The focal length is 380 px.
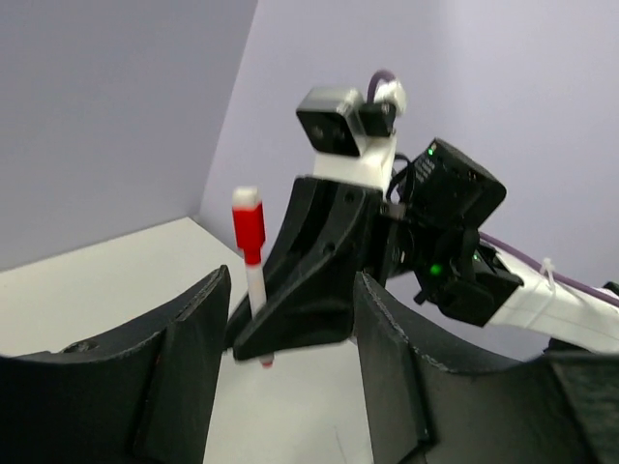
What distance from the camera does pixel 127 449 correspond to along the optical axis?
0.070 m

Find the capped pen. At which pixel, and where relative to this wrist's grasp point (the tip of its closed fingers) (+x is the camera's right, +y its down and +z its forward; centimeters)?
(250, 227), offset (-2.2, -2.1, 3.5)

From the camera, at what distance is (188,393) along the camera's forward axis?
9.8 centimetres

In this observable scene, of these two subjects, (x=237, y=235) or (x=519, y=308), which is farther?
(x=519, y=308)

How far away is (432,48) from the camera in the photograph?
0.673 m

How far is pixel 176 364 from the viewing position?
89 mm

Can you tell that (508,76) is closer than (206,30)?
Yes

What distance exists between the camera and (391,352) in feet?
0.288

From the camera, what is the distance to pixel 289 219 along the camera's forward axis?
249mm

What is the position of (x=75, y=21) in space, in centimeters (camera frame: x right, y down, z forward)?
(-34.3, -31.4, 55.2)

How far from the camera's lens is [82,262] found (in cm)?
75.7

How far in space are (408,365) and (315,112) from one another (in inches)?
7.71

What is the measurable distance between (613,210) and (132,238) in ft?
3.091

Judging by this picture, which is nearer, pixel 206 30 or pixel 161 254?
pixel 206 30

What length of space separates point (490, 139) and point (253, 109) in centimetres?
52.0

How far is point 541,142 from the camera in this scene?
633 mm

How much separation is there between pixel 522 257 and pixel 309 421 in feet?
1.536

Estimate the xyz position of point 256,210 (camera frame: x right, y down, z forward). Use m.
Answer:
(-0.025, -0.012, 0.183)
